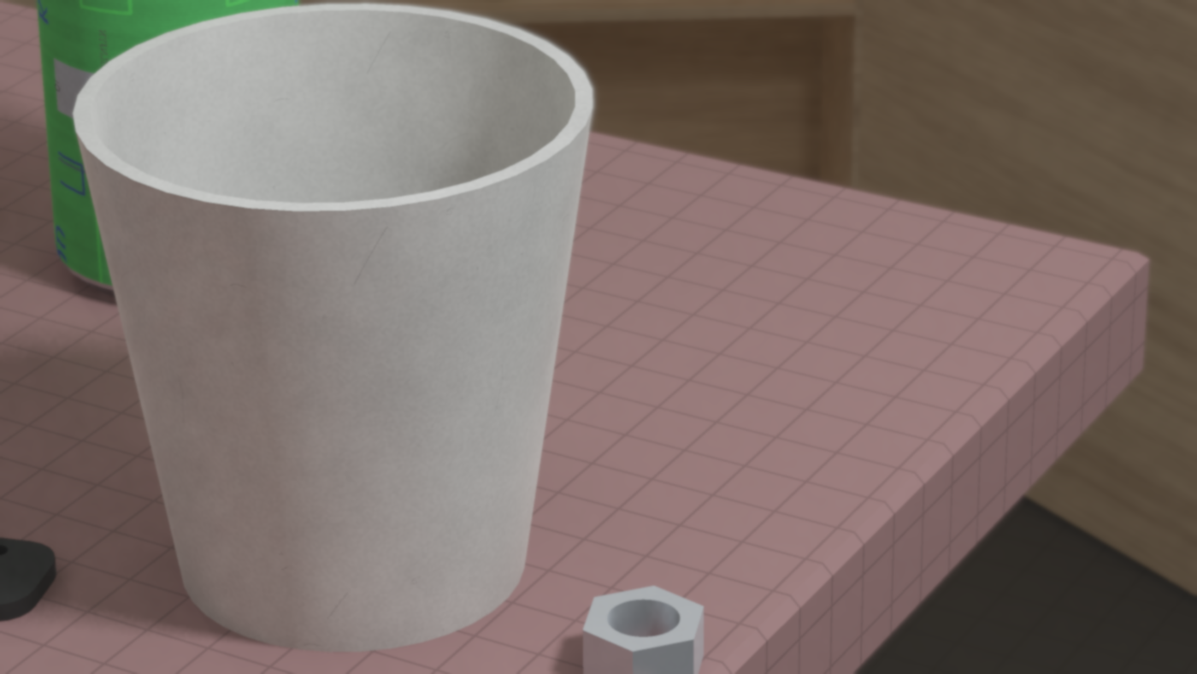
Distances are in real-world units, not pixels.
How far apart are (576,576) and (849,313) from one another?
0.390 feet

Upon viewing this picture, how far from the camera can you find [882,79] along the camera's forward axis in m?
2.534

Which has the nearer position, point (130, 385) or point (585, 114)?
point (585, 114)

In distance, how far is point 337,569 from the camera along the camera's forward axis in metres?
0.682

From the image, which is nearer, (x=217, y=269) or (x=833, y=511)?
(x=217, y=269)

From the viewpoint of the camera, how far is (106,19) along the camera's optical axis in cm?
78.4

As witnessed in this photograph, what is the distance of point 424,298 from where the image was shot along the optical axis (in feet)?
2.144

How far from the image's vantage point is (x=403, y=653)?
692 mm

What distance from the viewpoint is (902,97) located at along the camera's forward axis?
252.2 centimetres

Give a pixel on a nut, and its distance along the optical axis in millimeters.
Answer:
(643, 634), 691 millimeters

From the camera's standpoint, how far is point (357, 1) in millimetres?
2540

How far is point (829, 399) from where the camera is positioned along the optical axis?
2.543ft

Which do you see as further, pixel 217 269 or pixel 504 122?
pixel 504 122

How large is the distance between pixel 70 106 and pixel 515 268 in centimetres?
16.8

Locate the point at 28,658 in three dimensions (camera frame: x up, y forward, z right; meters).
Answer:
(-0.056, 0.692, -0.099)

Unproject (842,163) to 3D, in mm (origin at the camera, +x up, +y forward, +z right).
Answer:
(116, 2646, 163)

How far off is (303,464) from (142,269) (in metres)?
0.043

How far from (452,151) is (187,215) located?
8.4 centimetres
